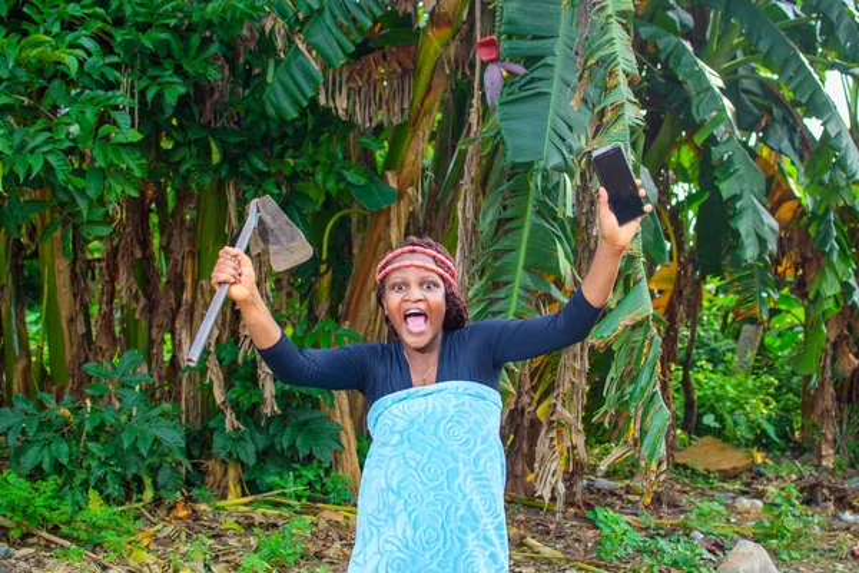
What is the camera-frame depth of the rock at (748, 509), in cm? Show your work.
Edges: (732, 507), (763, 507)
True size across the line of sight ≈ 17.8 cm
Size in the image = 763 - 732 = 31 px
Focal length ≈ 1060 px
Distance = focal length · true size / size in the image = 1060 · 17.8 / 31 = 608.6 cm
